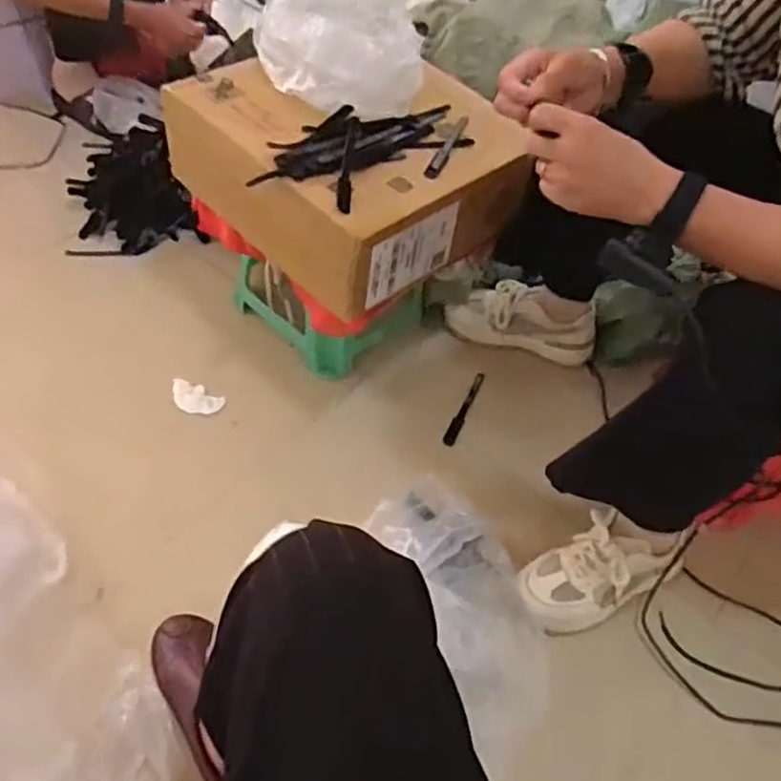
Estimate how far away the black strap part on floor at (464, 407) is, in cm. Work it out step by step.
Edge pixels: (482, 373), (445, 445)
Actual size ≈ 12.7 cm
Size in pixels = √((482 - 445)² + (445 - 373)²) = 81 px
Focal length ≈ 700 px
Depth = focal length · actual size / size in pixels = 700 · 12.7 / 81 = 109.8 cm
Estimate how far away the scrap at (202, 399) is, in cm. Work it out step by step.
Edge pixels: (171, 388), (225, 405)
Actual size ≈ 8.3 cm
Size in pixels = √((225 - 171)² + (405 - 388)²) = 57 px
Depth = focal length · actual size / size in pixels = 700 · 8.3 / 57 = 101.9 cm
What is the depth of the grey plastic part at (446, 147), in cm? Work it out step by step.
Edge pixels: (466, 116), (428, 178)
Actual size ≈ 9.5 cm
Size in pixels = √((466 - 428)² + (178 - 116)²) = 73 px
Depth = focal length · actual size / size in pixels = 700 · 9.5 / 73 = 91.1 cm
